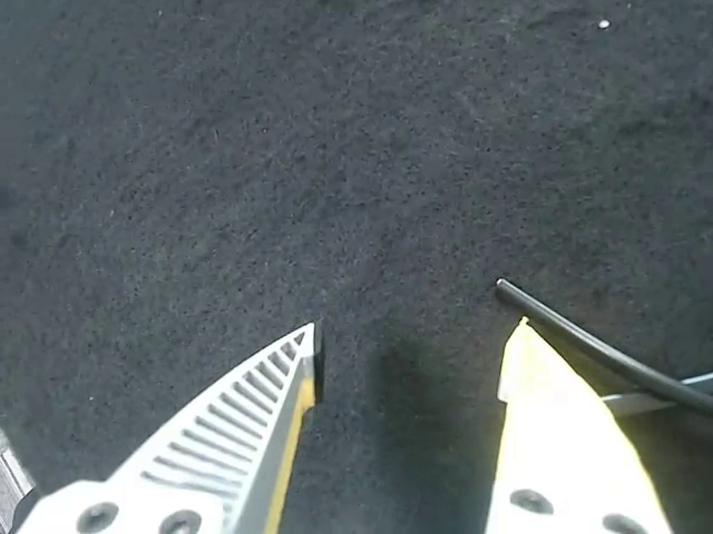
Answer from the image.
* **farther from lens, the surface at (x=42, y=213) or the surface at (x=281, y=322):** the surface at (x=42, y=213)
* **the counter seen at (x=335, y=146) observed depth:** 0.146m
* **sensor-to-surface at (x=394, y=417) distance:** 0.135m
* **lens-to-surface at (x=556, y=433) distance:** 0.089m
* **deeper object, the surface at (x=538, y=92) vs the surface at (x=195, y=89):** the surface at (x=195, y=89)
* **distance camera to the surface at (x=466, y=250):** 0.134m
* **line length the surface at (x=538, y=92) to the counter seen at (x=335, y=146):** 0.056m
